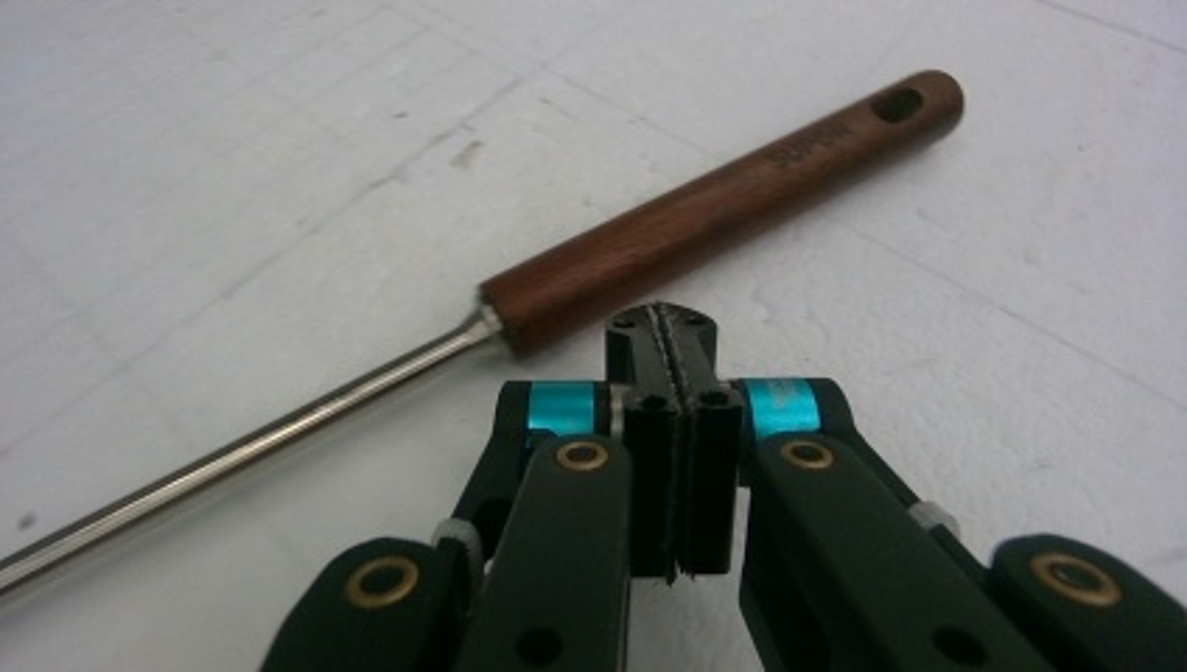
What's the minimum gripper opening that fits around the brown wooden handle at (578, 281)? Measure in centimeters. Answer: The brown wooden handle at (578, 281): about 1.6 cm.
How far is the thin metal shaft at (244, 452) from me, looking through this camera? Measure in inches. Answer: Depth: 4.4 in.
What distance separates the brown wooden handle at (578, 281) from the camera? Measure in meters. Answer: 0.121 m or so.
